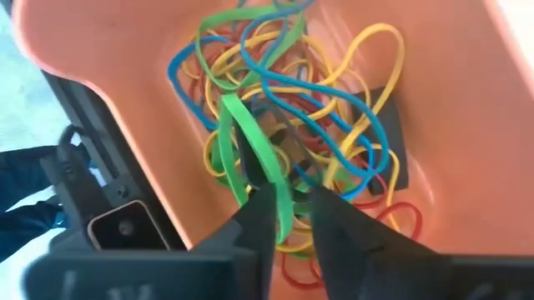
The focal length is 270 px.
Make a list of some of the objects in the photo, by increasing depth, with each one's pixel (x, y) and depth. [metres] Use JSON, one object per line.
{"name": "orange plastic bin", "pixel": [465, 94], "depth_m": 0.104}
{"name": "yellow rubber band", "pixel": [284, 157], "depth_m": 0.130}
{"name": "red rubber band", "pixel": [415, 234], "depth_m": 0.157}
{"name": "blue rubber band", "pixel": [178, 60], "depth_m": 0.163}
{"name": "red rubber band", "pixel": [292, 282], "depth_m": 0.168}

